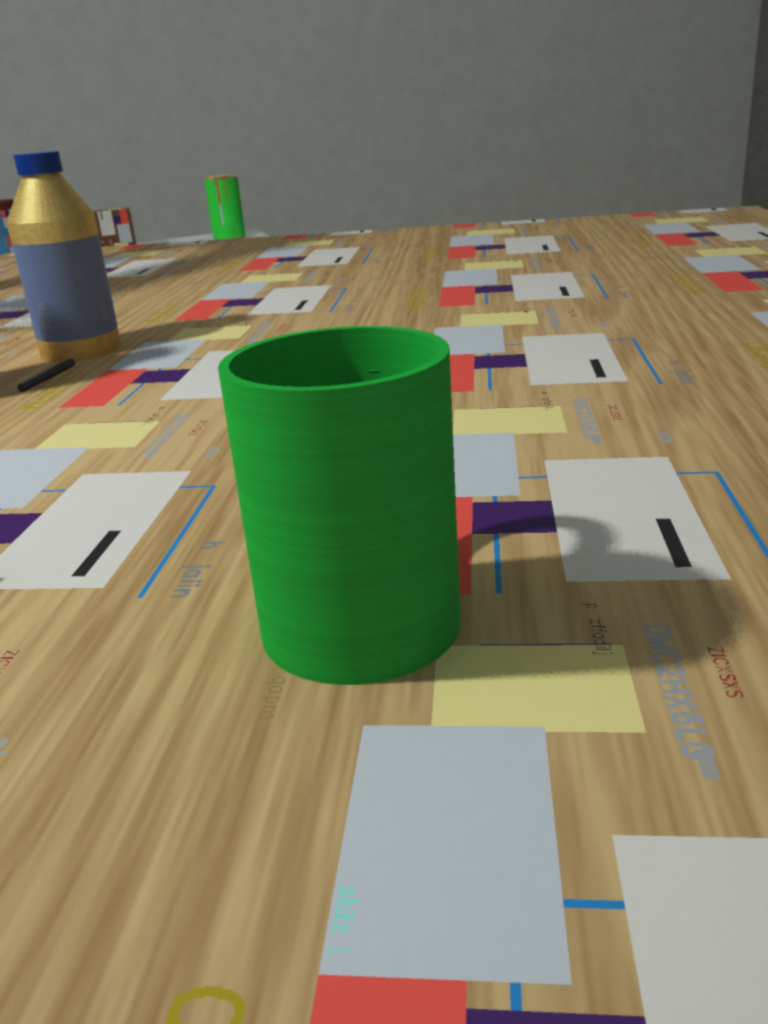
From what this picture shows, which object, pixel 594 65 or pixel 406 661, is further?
pixel 594 65

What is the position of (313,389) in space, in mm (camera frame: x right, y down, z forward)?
(-18, -31, 217)

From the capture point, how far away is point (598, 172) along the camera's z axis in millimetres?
4273

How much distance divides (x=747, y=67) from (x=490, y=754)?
5.019m

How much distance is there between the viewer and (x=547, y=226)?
1058 millimetres

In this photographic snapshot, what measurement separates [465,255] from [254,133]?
10.336 ft

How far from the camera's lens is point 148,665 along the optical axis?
272mm

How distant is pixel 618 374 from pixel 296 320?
0.291 metres

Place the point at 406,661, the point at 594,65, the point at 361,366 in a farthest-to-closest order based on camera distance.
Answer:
the point at 594,65 → the point at 361,366 → the point at 406,661

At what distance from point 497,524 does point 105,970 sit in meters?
0.215

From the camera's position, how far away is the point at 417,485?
0.236 m

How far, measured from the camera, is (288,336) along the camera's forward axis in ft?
0.884

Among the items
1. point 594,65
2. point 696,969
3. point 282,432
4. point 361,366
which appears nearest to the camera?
point 696,969

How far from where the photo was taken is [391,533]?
0.237m

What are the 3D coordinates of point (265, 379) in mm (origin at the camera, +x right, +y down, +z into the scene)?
(-37, -41, 268)

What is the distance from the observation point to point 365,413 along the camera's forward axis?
0.220m

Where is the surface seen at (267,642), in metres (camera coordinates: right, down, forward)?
(-0.036, 0.041, 0.268)

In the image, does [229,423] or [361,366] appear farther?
[361,366]

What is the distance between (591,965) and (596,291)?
62.0 centimetres

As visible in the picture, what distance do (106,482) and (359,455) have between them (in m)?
0.227

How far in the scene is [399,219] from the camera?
4.037 meters

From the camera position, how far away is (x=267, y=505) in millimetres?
238
